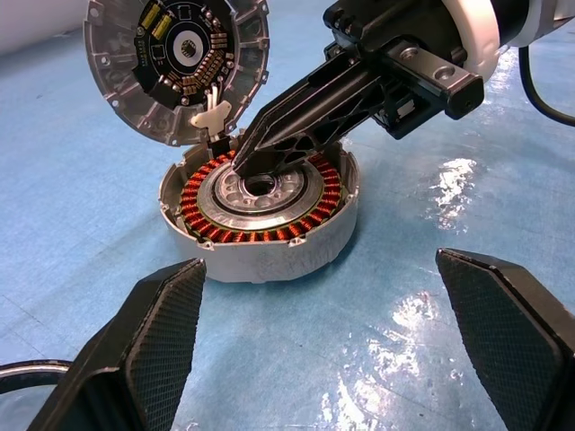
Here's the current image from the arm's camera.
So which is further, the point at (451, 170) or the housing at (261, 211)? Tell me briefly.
That's the point at (451, 170).

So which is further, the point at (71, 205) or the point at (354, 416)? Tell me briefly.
That's the point at (71, 205).

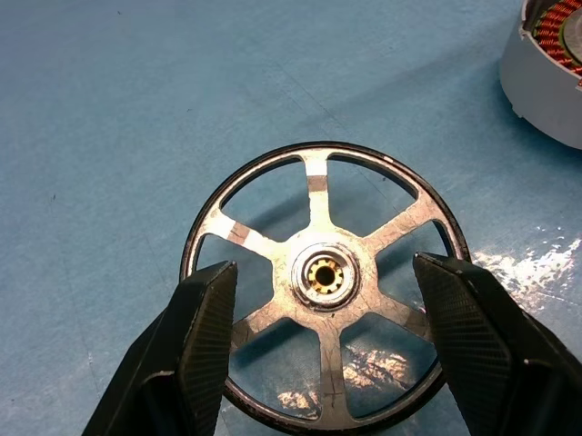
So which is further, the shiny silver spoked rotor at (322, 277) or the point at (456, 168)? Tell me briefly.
That's the point at (456, 168).

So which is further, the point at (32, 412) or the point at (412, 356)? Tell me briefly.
That's the point at (32, 412).

